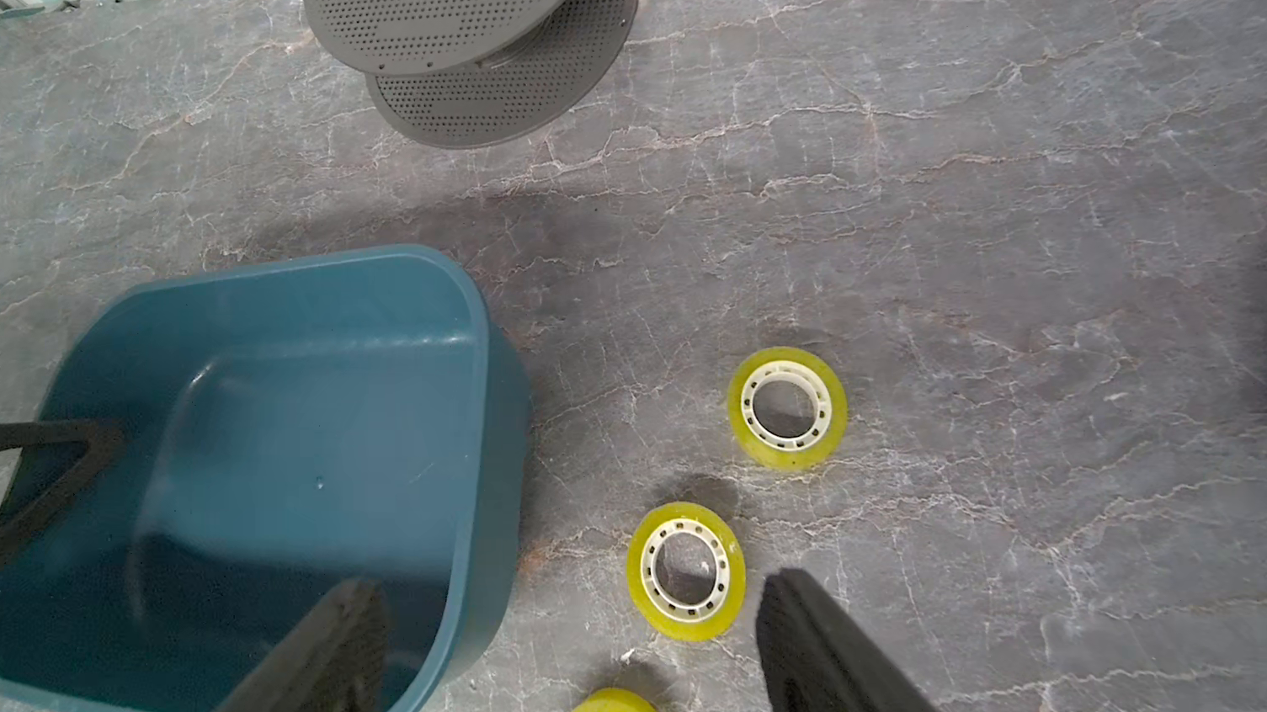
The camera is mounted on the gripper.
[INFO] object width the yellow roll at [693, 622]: 0.047 metres.
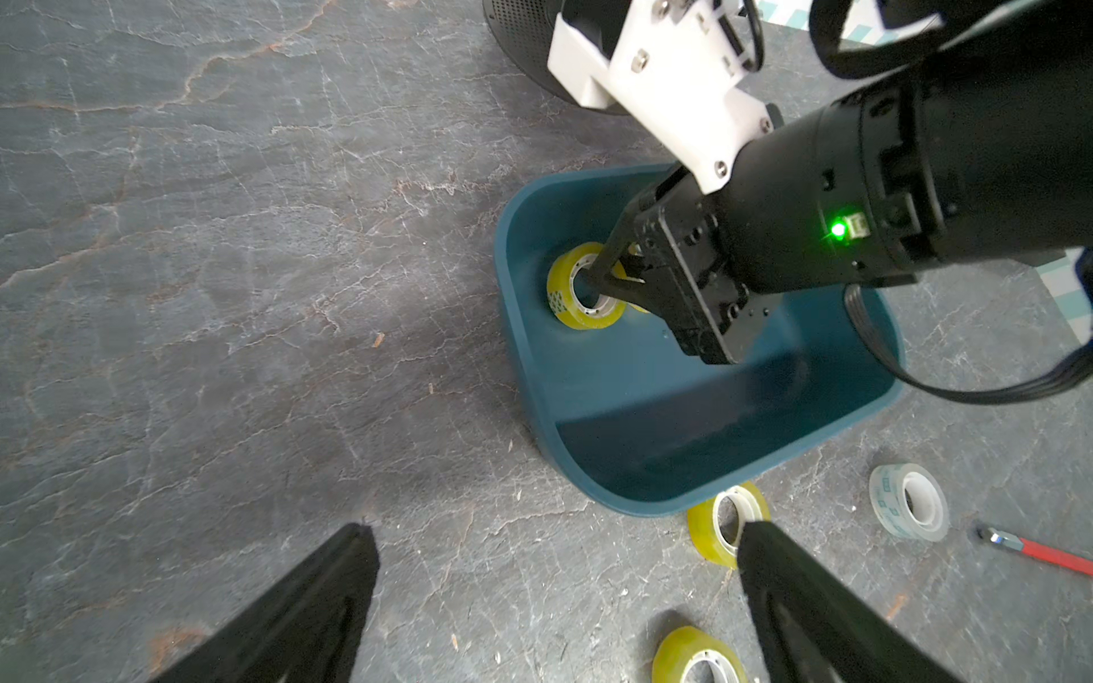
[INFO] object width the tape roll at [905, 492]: 0.050 metres.
